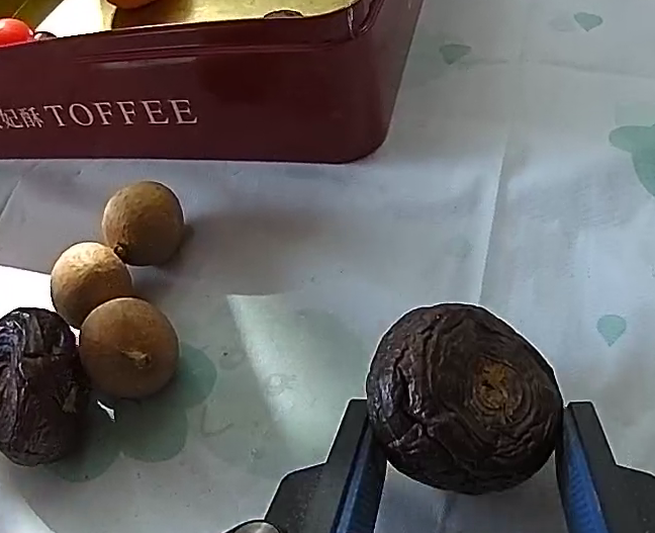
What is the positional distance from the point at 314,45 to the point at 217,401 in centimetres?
9.4

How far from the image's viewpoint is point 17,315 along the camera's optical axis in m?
0.142

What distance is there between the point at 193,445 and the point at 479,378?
74 mm

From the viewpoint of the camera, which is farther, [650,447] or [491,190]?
[491,190]

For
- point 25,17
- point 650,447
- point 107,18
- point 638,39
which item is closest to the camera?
point 650,447

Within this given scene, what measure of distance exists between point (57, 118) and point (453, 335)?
0.530 feet

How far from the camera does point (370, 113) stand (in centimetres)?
18.1

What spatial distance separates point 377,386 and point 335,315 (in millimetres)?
49

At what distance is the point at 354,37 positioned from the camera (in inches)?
6.26

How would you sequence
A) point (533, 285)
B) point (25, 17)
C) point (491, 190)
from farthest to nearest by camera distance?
1. point (25, 17)
2. point (491, 190)
3. point (533, 285)

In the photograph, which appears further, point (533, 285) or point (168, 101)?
point (168, 101)

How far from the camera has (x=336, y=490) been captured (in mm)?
91

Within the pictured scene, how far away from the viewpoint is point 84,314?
15.4 centimetres

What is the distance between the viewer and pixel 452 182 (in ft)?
0.584

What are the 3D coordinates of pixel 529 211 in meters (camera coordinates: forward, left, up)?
(0.167, -0.056, 0.015)

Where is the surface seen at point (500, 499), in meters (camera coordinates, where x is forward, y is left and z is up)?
(0.123, -0.035, -0.050)

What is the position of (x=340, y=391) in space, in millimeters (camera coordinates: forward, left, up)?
(146, -2, -30)

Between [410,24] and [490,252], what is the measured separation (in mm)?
105

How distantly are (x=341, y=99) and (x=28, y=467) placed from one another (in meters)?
0.133

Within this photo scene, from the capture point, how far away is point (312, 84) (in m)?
0.168

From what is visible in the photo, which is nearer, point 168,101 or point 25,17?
point 168,101

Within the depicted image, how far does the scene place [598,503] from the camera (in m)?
0.079

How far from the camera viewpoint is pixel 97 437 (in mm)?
149
